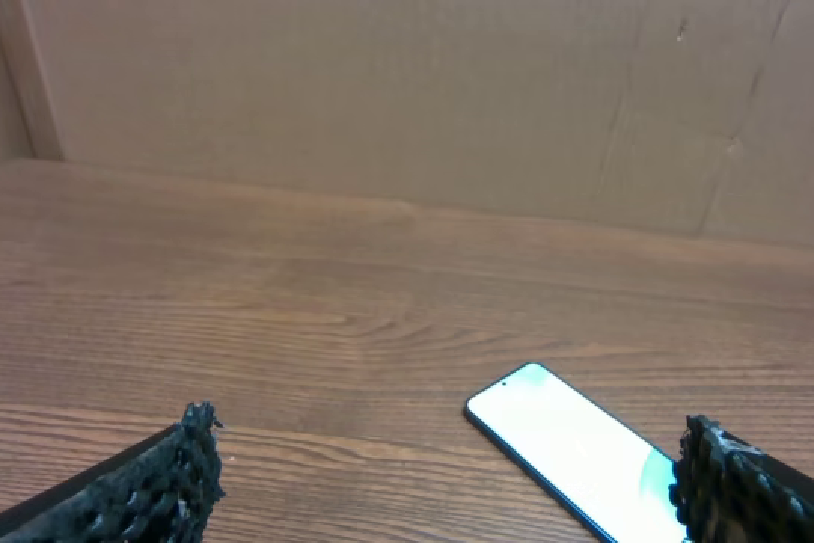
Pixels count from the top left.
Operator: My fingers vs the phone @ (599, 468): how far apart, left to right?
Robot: For the phone @ (599, 468): 8.6 centimetres to the right.
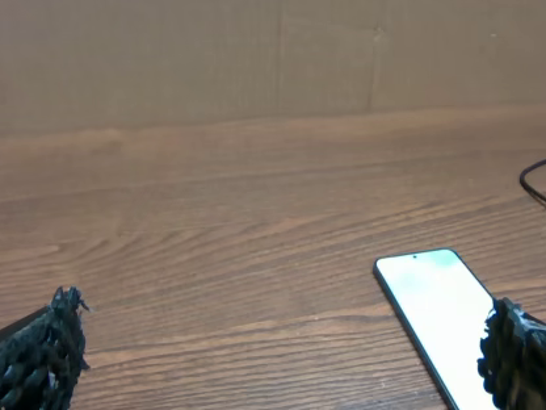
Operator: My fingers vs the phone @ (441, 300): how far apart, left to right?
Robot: For the phone @ (441, 300): 11.4 centimetres to the right.
